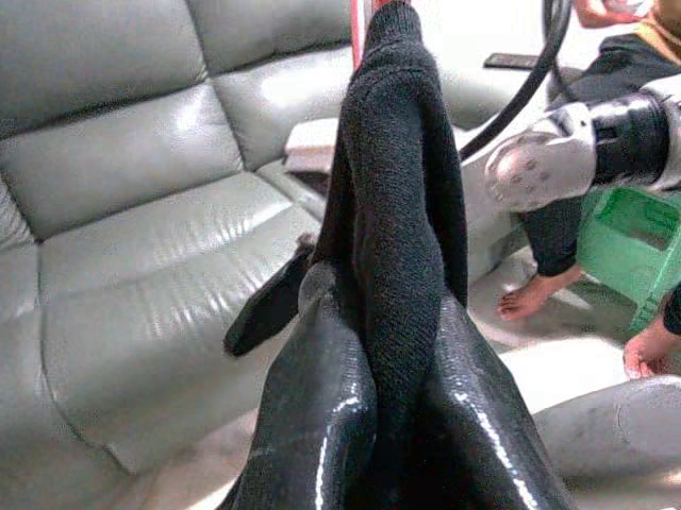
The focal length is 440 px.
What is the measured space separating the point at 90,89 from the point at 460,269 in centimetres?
111.5

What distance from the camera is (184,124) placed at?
105.2 centimetres

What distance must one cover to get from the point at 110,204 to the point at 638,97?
100.6 centimetres

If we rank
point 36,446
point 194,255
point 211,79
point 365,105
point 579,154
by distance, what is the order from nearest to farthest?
point 365,105 → point 579,154 → point 36,446 → point 194,255 → point 211,79

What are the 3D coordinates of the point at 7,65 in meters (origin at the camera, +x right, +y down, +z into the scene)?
(-0.682, -0.387, 0.866)

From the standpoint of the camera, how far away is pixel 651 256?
103.3 centimetres

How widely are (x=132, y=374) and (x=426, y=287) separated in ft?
2.37

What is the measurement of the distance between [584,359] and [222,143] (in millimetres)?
1093

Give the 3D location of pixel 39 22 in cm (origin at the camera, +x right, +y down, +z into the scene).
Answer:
(-62.0, -47.5, 87.0)

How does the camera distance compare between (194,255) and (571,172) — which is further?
(194,255)

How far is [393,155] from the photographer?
2.73 inches

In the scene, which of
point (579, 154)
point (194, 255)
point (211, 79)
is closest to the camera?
point (579, 154)

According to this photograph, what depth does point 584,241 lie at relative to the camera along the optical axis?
45.16 inches

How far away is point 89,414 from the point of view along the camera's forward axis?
652 millimetres

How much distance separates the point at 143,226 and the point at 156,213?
0.06 m

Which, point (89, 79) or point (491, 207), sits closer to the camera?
point (491, 207)

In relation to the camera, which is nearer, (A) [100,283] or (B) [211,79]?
(A) [100,283]

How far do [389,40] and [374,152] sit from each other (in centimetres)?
2.5

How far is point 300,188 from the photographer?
1024 millimetres

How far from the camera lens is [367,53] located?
8.1 cm

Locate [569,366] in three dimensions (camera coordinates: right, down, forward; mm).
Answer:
(580, 285, 1110)

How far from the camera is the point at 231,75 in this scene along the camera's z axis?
112.6cm

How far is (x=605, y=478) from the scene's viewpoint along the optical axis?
32.0 cm
